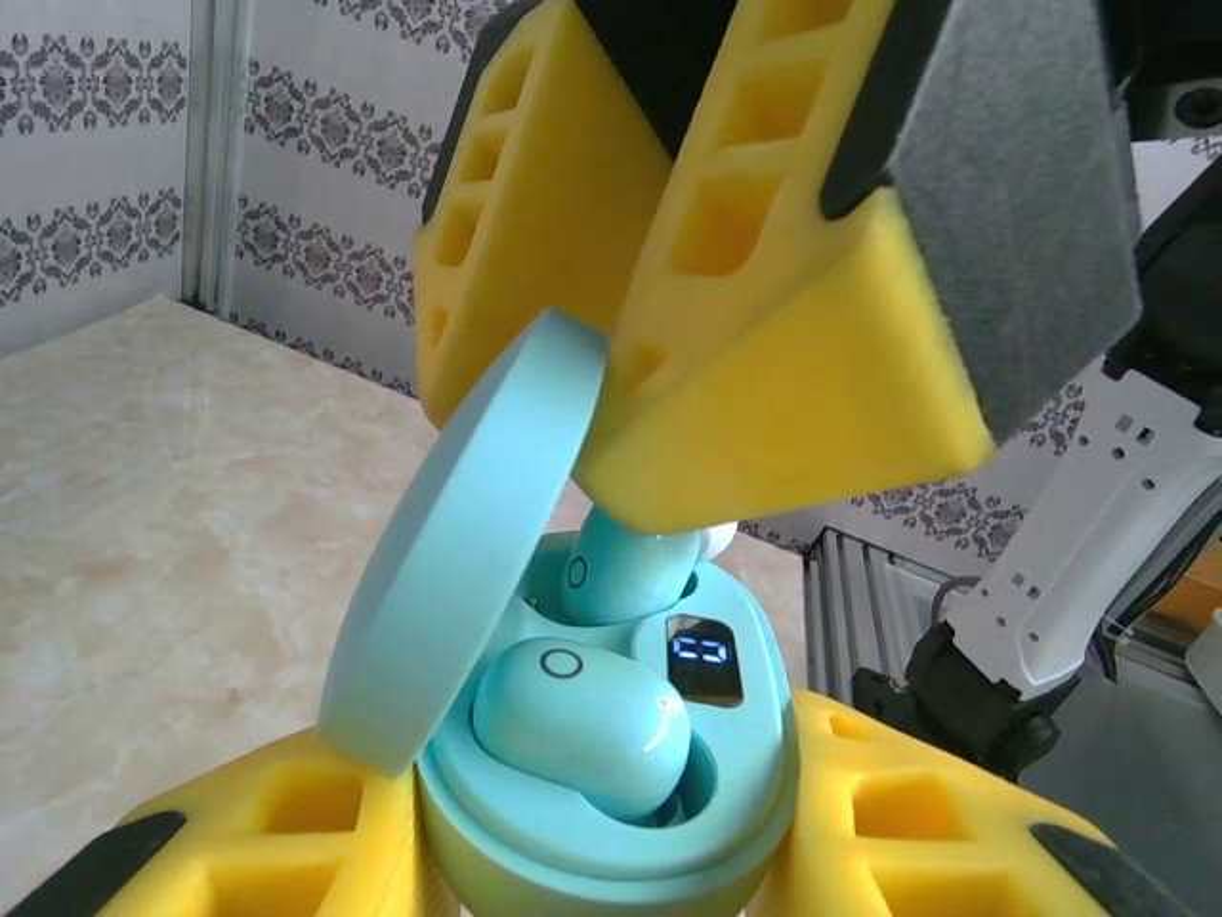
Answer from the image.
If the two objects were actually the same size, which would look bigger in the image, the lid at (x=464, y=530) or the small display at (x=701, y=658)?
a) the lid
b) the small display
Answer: a
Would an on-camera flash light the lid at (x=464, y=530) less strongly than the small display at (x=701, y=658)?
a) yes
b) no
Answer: b
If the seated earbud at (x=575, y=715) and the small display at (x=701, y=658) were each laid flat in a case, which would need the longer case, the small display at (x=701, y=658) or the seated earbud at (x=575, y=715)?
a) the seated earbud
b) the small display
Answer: a
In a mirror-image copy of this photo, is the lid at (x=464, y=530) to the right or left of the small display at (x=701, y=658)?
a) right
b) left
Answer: a
